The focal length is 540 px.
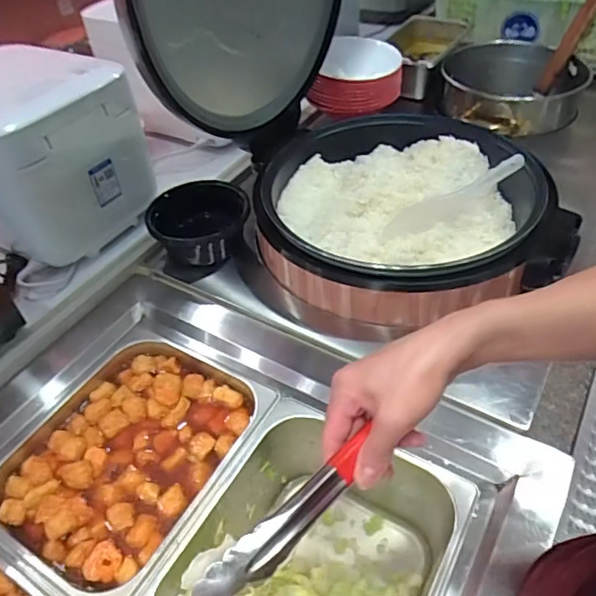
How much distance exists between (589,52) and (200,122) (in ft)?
3.255

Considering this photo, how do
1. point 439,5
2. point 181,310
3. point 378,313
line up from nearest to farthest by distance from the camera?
point 378,313, point 181,310, point 439,5

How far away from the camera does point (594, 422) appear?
147.7 centimetres

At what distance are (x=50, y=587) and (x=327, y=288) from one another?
1.537 feet

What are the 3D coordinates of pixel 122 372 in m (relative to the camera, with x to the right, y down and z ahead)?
(-0.257, 0.108, 0.784)

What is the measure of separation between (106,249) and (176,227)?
5.10 inches

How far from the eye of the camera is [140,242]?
0.902m

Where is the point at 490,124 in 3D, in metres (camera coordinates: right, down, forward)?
(0.375, -0.339, 1.048)

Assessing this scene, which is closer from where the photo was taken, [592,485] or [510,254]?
[510,254]

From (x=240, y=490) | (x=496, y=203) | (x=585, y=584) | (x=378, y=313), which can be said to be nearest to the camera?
(x=585, y=584)

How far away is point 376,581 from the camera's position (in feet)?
2.187

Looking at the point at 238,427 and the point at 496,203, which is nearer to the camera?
the point at 238,427

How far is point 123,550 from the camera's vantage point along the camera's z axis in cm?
60.3

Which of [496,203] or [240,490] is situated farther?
[496,203]

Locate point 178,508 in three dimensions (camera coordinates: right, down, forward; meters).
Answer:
(-0.140, 0.248, 0.633)

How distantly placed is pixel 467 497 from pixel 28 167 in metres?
0.686

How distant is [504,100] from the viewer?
3.579ft

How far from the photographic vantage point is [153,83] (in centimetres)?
75.0

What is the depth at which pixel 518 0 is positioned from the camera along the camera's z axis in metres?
1.295

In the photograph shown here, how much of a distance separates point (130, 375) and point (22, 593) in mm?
296

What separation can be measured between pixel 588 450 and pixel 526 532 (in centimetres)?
107.2

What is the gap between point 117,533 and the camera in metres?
0.619

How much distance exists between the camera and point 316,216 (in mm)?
914
